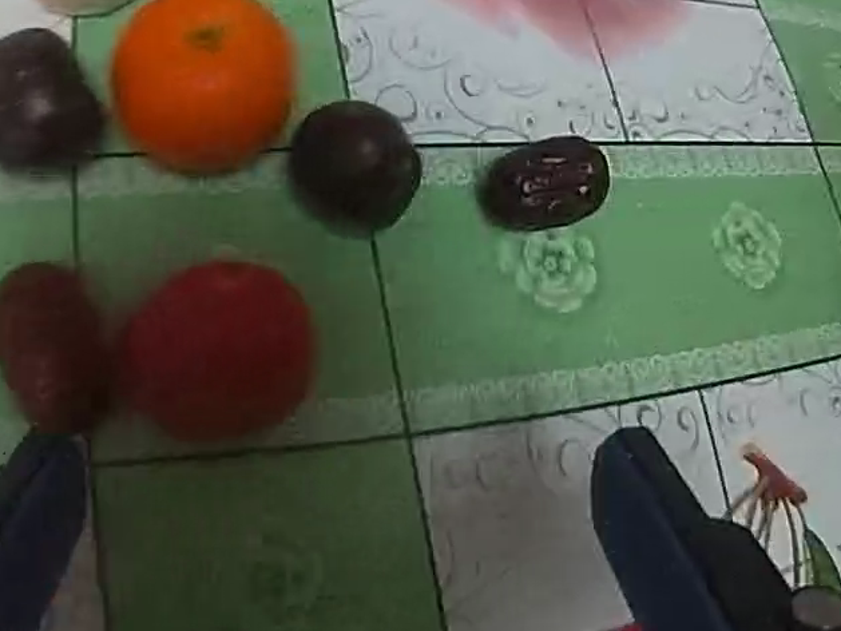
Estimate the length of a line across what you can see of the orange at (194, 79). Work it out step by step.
Real size: about 3.3 cm
Endpoints: (111, 79), (294, 79)
Size in pixels = 294 - 111 = 183 px
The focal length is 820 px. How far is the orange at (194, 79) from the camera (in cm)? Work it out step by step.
Depth = focal length * real size / size in pixels = 820 * 3.3 / 183 = 14.8 cm
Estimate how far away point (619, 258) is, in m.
0.173
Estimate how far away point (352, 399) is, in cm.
14.8
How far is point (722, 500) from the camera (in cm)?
15.4
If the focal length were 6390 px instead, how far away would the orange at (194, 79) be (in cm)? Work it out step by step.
Depth = focal length * real size / size in pixels = 6390 * 3.3 / 183 = 115.2 cm
